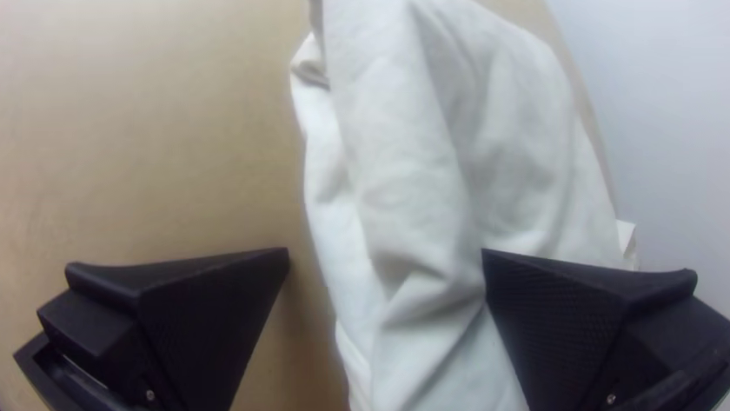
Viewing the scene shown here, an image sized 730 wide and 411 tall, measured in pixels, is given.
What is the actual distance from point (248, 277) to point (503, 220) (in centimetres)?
9.2

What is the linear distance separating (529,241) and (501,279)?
0.033 m

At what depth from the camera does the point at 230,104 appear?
0.111m

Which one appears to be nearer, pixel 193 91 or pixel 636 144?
pixel 193 91

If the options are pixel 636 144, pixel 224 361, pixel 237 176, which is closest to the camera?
pixel 224 361

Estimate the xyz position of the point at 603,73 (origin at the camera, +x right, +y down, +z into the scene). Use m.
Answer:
(0.389, -0.208, 0.335)

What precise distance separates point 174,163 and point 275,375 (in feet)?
0.314

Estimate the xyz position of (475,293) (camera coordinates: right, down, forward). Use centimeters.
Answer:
(3.5, 2.9, 8.9)

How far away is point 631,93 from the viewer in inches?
11.97

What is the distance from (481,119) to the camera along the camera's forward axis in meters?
0.103

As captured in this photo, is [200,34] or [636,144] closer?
[200,34]

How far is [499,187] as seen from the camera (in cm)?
10.5

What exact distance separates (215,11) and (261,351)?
0.155 m

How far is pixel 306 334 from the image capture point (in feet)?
0.384

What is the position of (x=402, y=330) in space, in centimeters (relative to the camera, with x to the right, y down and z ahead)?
(1.1, 3.7, 8.2)

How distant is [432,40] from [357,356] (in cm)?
11.1

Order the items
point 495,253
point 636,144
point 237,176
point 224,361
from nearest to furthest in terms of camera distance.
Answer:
point 224,361 < point 495,253 < point 237,176 < point 636,144

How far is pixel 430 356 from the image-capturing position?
0.257 feet

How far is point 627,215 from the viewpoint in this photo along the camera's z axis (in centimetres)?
35.3

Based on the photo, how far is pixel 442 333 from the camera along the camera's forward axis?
0.268 feet

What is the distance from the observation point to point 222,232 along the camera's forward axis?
0.107 m

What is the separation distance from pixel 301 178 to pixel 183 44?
84 mm

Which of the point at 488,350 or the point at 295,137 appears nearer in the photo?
the point at 488,350
